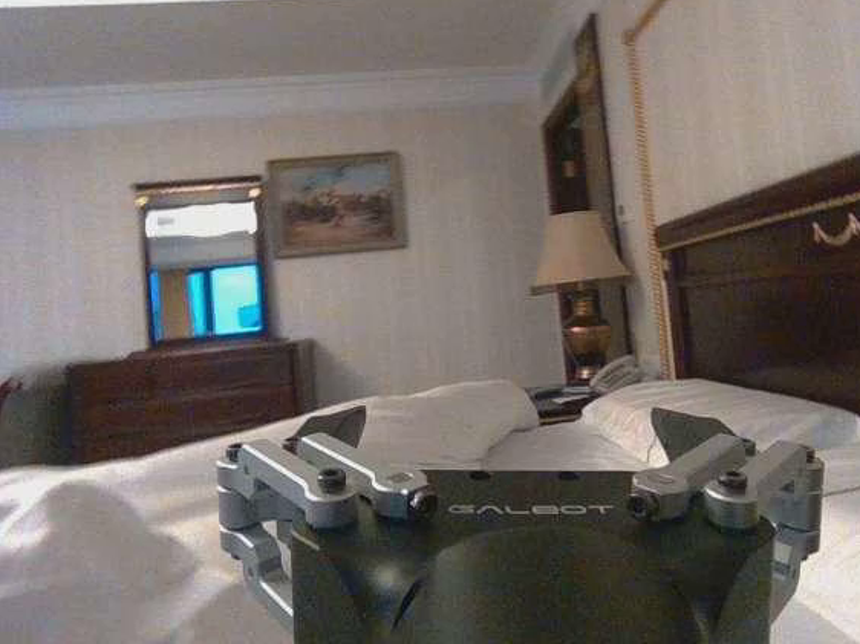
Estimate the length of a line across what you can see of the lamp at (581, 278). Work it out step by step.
Actual size ≈ 57.4 cm
Endpoints: (566, 346), (596, 212)
Size in the image = √((596 - 566)² + (346 - 212)²) = 137 px
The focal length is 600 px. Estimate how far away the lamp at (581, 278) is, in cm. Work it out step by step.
Depth = focal length · actual size / size in the image = 600 · 57.4 / 137 = 251.4 cm
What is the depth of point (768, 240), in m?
1.491
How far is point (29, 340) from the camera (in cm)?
338.6
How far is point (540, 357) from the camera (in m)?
3.747
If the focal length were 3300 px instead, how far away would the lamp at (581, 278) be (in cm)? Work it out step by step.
Depth = focal length · actual size / size in the image = 3300 · 57.4 / 137 = 1382.6 cm
